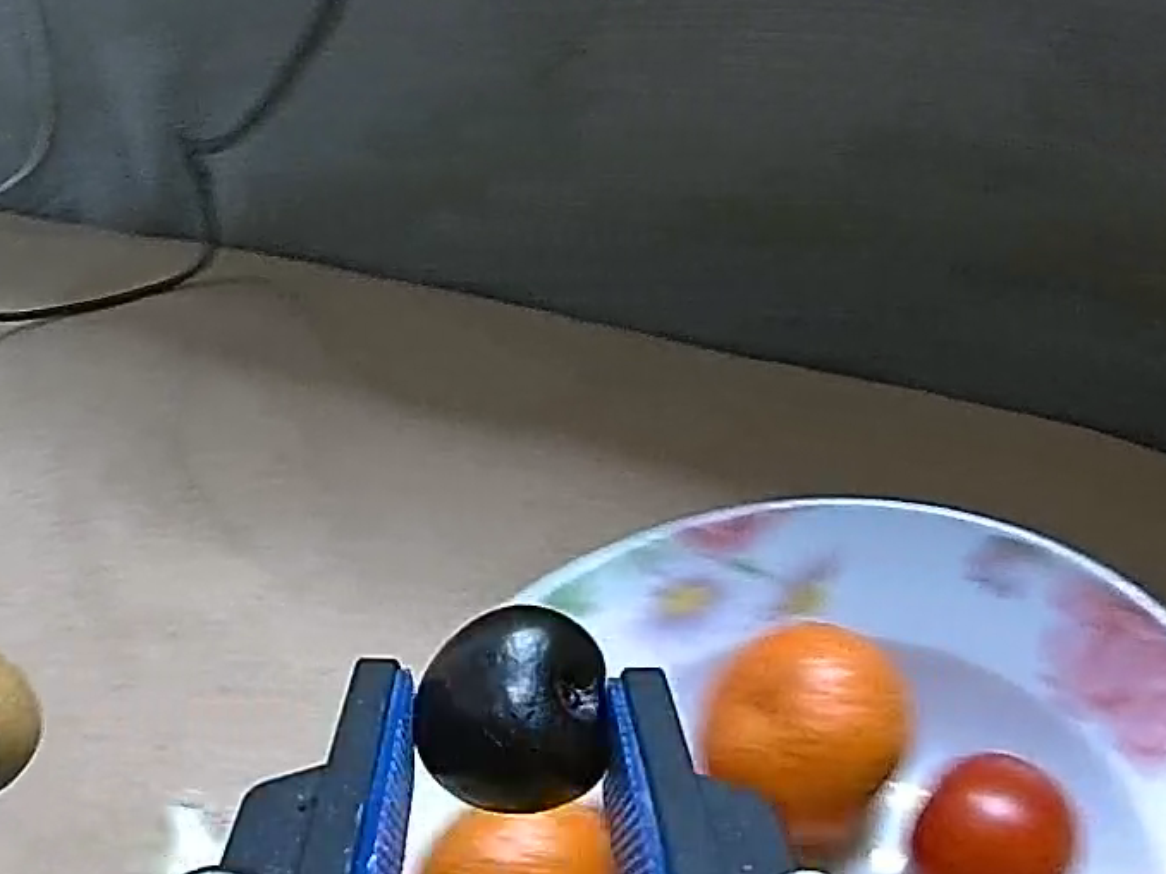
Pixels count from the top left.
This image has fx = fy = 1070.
- Putting the small black round fruit at (513, 709) and the red cherry tomato at (991, 835) in a lunchbox without changing their sideways order in the image, on which side does the small black round fruit at (513, 709) end up: left or right?
- left
- Would taping a card over the right half of the image leave the red cherry tomato at (991, 835) mostly uncovered?
- no
